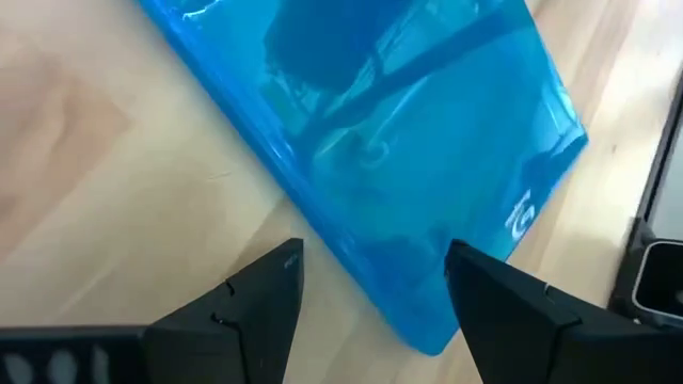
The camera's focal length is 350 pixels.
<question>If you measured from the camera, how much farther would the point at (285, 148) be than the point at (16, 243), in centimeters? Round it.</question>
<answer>3</answer>
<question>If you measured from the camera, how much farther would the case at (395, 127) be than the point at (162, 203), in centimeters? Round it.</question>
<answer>4</answer>
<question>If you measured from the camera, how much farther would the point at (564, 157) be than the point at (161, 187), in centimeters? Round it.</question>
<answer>9</answer>
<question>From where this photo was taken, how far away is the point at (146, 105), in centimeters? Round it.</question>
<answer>8</answer>
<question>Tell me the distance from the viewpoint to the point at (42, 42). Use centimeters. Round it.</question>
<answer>7</answer>
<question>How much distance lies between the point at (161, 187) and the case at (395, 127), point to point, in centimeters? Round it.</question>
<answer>8</answer>
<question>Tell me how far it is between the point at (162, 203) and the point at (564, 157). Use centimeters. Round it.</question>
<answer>18</answer>
